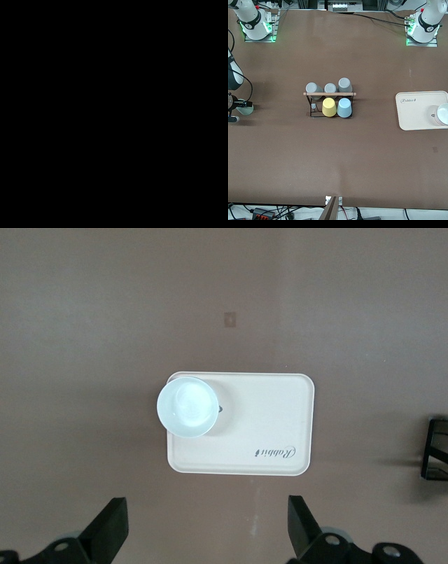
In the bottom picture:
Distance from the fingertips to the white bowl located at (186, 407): 404 millimeters.
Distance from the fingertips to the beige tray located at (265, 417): 420 millimeters.
